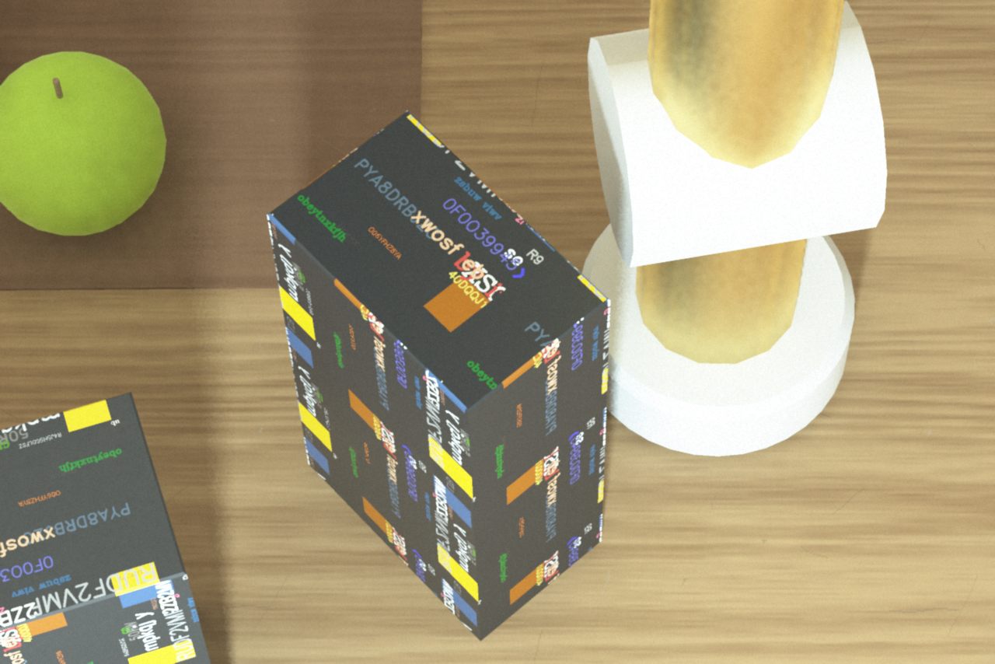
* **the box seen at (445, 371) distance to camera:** 86 cm
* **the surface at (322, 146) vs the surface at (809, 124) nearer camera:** The surface at (809, 124)
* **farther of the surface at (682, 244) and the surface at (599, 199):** The surface at (599, 199)
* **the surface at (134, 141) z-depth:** 105 cm
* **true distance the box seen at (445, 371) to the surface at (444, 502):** 9 cm
